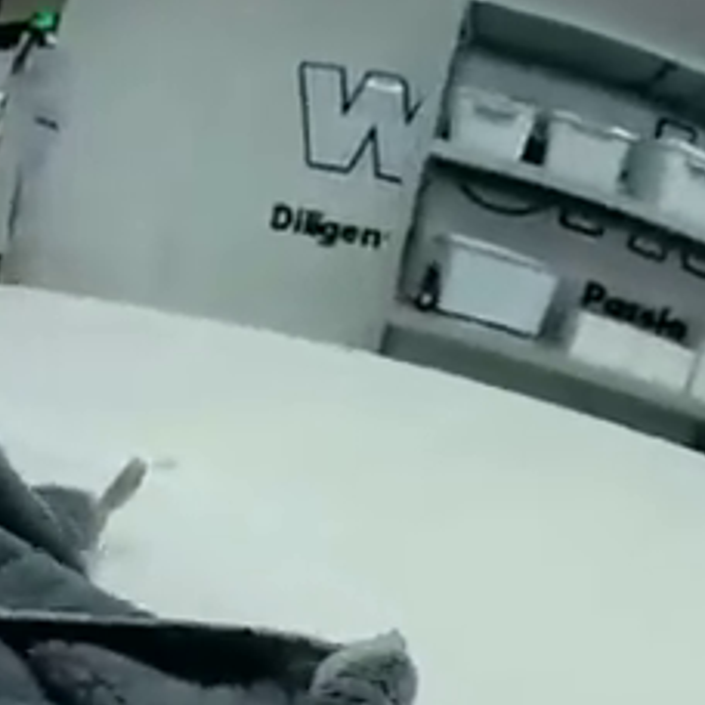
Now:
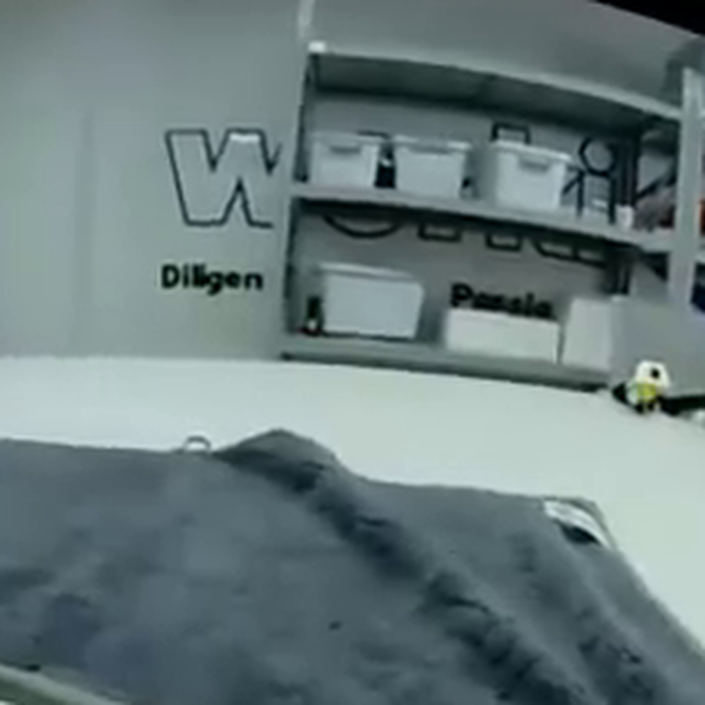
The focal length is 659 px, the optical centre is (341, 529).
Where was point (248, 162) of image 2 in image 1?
[386, 110]
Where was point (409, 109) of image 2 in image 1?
[571, 85]
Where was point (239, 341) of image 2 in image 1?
[343, 301]
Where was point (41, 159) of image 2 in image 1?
[160, 72]
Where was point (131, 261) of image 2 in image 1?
[241, 194]
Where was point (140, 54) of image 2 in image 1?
out of view
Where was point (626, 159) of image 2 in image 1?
out of view
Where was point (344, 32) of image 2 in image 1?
out of view
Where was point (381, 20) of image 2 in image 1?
out of view
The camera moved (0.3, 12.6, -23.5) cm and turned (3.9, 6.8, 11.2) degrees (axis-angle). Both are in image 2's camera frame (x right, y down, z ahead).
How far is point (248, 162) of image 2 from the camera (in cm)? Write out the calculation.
Same point in image 1: (386, 110)
Lens distortion: too large to triangulate
Estimated depth ≈ 252.1 cm
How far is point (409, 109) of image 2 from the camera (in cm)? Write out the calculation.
Same point in image 1: (571, 85)
Lens distortion: too large to triangulate
Estimated depth ≈ 243.8 cm
